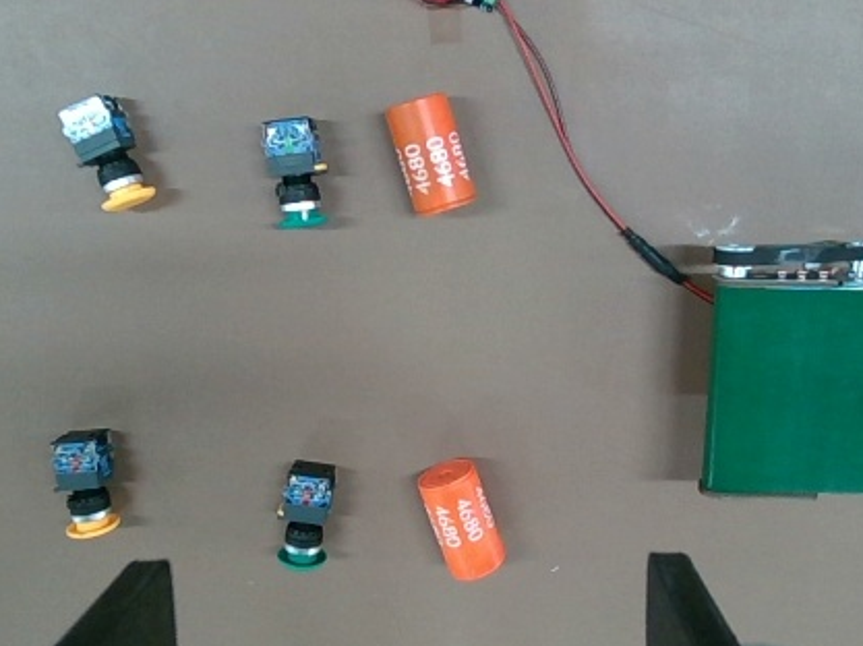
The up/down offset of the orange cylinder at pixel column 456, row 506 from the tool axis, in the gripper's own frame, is 150 millimetres down.
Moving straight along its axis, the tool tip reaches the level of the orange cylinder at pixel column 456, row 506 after 424 millimetres.
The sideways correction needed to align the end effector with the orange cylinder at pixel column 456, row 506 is 2 millimetres right.
